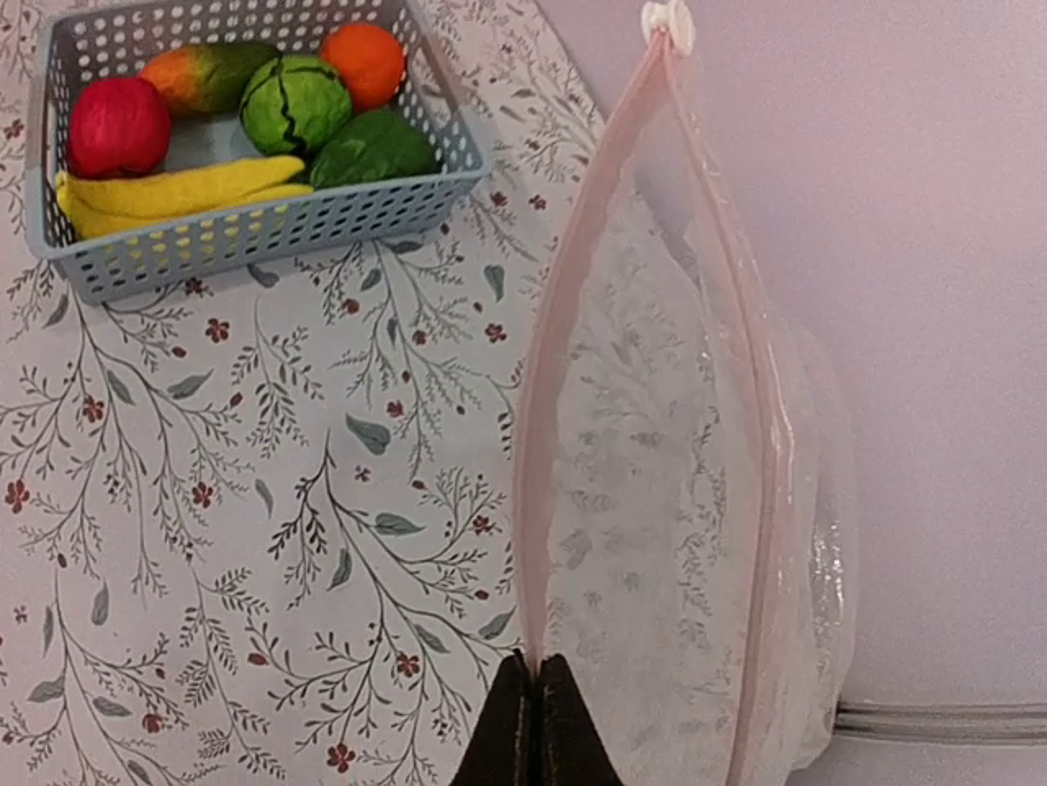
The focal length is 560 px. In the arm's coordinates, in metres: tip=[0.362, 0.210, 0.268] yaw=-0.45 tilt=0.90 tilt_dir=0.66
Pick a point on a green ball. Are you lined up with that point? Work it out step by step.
Green ball: at (296, 102)
Where the gripper would land, going straight down: (324, 604)
Error right in the picture ≈ -0.067 m
Error up in the picture ≈ 0.299 m
Picture right, in the arm's axes = (cos(yaw), sin(yaw)) = (cos(-0.45), sin(-0.45)) = (0.900, -0.435)
Picture up, in the arm's axes = (-sin(yaw), cos(yaw)) = (0.435, 0.900)
Move = error right · picture right + error up · picture up = -0.067 · (0.900, -0.435) + 0.299 · (0.435, 0.900) = (0.070, 0.298) m
Goal = tip + move = (0.362, 0.210) + (0.070, 0.298) = (0.432, 0.508) m
Length of the move = √(0.070² + 0.298²) = 0.306 m
Lined up (within 0.02 m)? 0.306 ≥ 0.02, so no
